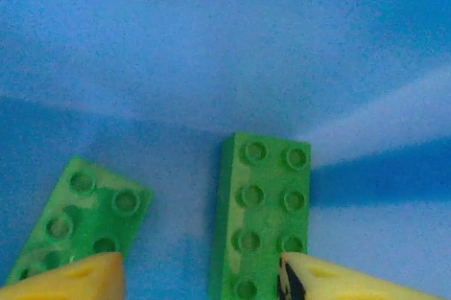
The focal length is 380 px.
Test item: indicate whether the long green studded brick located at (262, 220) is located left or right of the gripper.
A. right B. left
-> A.
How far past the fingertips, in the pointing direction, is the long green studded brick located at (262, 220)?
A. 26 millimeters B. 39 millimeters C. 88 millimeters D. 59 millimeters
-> B.
